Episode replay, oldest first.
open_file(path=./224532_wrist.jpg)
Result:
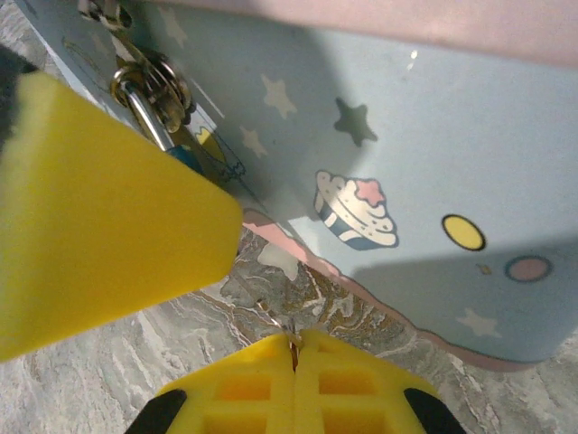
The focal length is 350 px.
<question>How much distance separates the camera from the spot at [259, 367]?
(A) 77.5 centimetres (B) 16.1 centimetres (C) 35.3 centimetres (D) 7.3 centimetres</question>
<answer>(D)</answer>
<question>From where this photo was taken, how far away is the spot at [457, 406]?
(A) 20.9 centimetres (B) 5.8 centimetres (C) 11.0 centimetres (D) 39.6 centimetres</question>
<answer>(C)</answer>
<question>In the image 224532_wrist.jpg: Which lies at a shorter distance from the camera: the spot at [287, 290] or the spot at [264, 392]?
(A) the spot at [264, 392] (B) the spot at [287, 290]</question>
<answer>(A)</answer>
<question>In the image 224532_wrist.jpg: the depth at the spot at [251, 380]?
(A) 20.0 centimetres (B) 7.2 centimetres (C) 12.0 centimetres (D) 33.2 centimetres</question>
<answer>(B)</answer>
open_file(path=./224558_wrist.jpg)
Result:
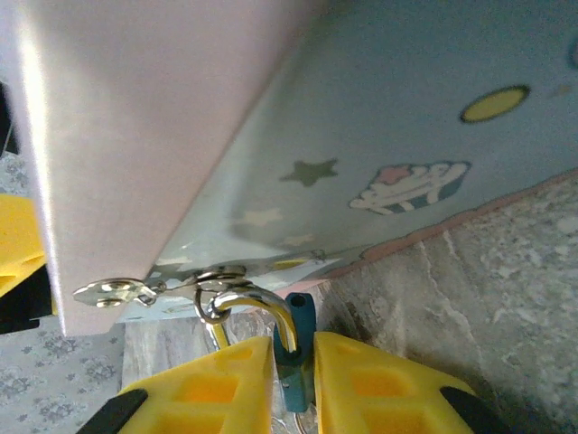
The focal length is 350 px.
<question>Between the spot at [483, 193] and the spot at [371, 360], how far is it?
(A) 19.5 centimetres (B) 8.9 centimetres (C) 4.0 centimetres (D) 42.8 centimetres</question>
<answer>(C)</answer>
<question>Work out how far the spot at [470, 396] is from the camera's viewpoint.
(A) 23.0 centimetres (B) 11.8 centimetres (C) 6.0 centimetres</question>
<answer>(C)</answer>
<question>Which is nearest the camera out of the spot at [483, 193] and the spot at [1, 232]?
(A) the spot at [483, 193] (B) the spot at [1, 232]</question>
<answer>(A)</answer>
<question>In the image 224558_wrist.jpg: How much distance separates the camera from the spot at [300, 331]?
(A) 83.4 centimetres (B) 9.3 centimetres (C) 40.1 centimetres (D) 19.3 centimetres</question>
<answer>(B)</answer>
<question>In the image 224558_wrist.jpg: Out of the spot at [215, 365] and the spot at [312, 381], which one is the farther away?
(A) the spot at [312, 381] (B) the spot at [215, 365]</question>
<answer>(A)</answer>
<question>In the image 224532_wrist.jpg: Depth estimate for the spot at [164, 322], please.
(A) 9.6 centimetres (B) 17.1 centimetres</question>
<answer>(B)</answer>
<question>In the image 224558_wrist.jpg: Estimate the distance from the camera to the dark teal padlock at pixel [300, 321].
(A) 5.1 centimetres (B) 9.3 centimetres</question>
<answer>(B)</answer>
